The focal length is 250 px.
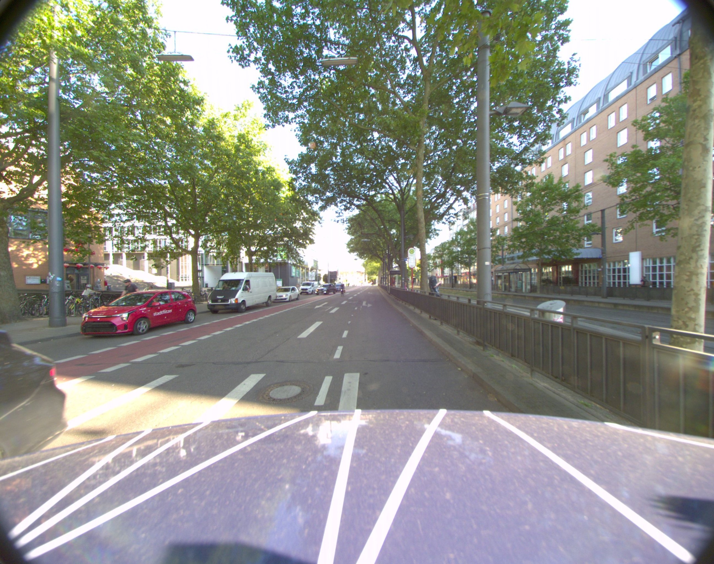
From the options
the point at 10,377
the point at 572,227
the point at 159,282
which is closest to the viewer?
the point at 10,377

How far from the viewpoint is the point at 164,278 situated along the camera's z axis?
59.9 m

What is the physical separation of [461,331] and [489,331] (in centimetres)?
147

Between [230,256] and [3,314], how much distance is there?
2635cm

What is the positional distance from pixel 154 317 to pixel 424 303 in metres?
9.89

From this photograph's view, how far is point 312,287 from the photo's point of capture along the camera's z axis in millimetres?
38505

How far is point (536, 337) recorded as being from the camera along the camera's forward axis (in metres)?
3.33

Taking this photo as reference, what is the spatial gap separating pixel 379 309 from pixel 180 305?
32.7 feet

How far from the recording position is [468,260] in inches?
1862

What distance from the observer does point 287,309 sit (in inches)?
653

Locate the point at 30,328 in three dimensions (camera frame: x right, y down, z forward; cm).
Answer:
(-1277, 171, 977)

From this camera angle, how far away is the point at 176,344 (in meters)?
7.52

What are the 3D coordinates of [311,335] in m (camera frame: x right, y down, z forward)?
(-1.53, 1.65, 8.16)

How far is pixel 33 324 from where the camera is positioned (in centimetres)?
1066

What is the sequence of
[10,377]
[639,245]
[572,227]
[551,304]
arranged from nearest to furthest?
[10,377], [551,304], [572,227], [639,245]

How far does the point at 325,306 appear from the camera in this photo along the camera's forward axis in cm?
1794

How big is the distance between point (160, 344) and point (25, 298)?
11733 millimetres

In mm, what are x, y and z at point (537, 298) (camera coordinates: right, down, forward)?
(14402, 1114, 20156)

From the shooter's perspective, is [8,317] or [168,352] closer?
[168,352]

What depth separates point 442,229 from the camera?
4341cm

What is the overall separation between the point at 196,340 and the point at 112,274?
6098 cm

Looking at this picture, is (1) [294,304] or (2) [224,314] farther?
(1) [294,304]

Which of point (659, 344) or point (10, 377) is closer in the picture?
point (10, 377)
